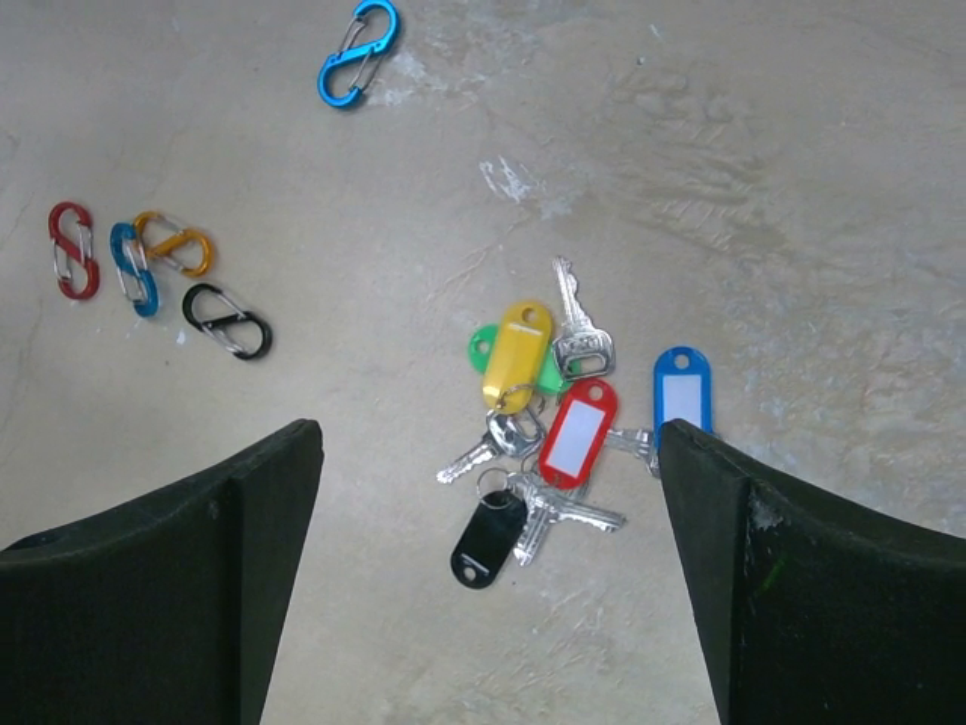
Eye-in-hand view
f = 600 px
Query: With respect to the red clip located at (x=82, y=256), does a rightward slide of the gripper in the camera image move it away from it or toward it?
Result: away from it
Query: Pulling a string tight with the blue clip located at (x=126, y=248) as the anchor and the green tag located at (x=551, y=384) as the far end, which way does it stretch in the image, right or left?
Result: right
Query: Which border of the frame, left or right, lies nearest the blue clip located at (x=126, y=248)?
Result: left
Query: Sliding the green tag located at (x=551, y=384) away from the red clip located at (x=82, y=256)? Push it left or right, as the camera sees it?
Result: right
